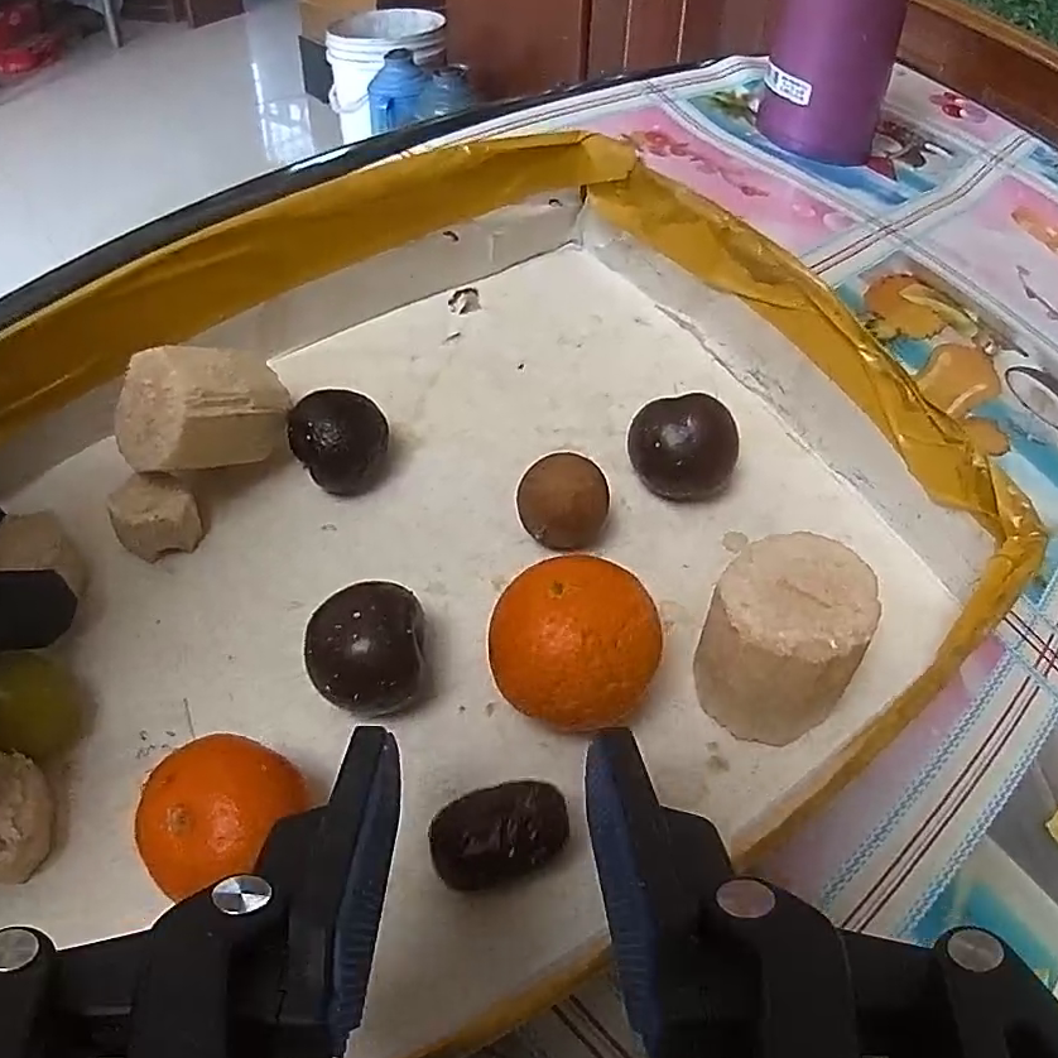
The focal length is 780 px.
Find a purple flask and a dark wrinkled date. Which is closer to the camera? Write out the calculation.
Purple flask: pixel (807, 90), depth ~ 29.9 cm
Dark wrinkled date: pixel (505, 831), depth ~ 13.3 cm
Comparison: 13.3 < 29.9
Closer to the camera: dark wrinkled date
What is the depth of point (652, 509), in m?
0.191
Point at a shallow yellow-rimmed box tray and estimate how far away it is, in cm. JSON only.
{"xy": [513, 296], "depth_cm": 23.5}
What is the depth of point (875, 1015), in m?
0.063
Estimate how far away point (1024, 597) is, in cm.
17.6
